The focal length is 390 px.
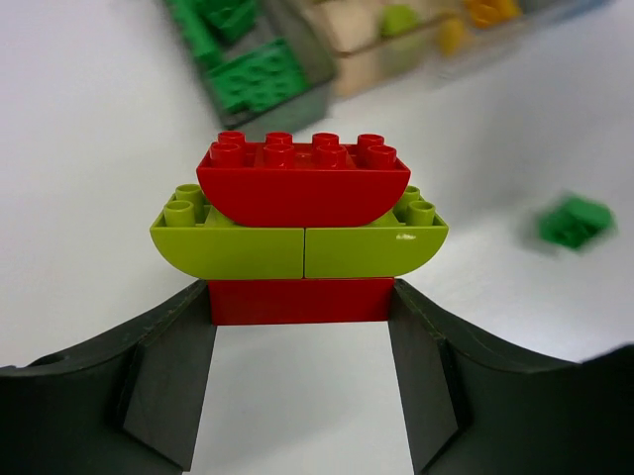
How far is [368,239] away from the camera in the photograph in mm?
124

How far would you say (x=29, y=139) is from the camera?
29.2 cm

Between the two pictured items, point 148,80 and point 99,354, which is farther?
point 148,80

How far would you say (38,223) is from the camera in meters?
0.29

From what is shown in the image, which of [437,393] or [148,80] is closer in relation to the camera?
[437,393]

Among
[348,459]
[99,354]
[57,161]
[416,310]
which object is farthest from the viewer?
[57,161]

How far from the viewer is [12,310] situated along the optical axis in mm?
280

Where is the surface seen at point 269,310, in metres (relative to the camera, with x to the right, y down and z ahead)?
(-0.018, 0.025, 0.137)

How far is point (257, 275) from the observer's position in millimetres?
129

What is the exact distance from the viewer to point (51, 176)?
29.0 cm

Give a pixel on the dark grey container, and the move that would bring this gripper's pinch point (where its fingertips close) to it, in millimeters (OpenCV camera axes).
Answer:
(297, 99), offset (-7, -102, 85)

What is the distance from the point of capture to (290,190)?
11.4 centimetres

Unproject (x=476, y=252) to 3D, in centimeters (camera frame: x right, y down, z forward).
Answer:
(11.5, 1.1, 28.5)

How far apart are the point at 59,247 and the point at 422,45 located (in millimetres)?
297

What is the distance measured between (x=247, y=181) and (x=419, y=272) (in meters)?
0.20

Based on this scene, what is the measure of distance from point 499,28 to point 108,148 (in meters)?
0.29

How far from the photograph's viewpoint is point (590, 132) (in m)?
0.29

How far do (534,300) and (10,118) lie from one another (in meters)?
0.42
